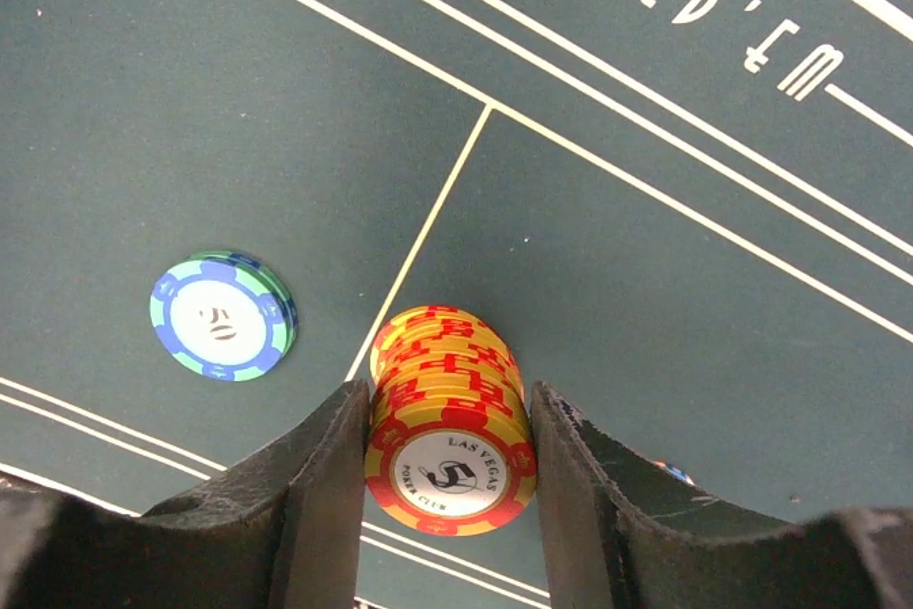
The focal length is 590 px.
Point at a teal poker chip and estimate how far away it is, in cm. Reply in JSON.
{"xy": [220, 322], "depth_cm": 16.8}
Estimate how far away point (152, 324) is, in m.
0.179
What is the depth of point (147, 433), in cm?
20.0
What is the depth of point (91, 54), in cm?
14.2
